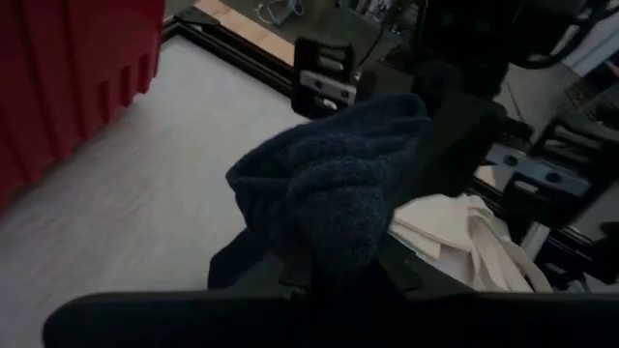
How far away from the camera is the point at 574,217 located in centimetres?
16.4

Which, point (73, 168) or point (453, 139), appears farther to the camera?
point (73, 168)

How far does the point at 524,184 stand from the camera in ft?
0.57

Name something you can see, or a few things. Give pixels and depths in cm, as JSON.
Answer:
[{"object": "navy cloth", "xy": [334, 227], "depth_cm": 8.4}]

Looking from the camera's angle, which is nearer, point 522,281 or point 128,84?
point 128,84

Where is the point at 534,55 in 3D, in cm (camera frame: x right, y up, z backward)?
(12.0, 6.5, -16.7)

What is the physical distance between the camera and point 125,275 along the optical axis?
0.30 meters

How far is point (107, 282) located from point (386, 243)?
0.990ft

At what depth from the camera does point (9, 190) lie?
10.82 inches

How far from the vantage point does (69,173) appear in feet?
1.08

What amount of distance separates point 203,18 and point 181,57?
10.0cm

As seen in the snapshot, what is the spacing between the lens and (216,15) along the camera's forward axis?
0.60 meters

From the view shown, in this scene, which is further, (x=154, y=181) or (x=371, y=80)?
(x=154, y=181)

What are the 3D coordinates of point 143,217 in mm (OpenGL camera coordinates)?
(-182, -44, -335)

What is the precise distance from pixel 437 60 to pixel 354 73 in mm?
62

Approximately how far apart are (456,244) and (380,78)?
40.2 centimetres

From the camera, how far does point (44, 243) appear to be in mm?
283

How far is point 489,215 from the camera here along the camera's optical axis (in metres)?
0.55
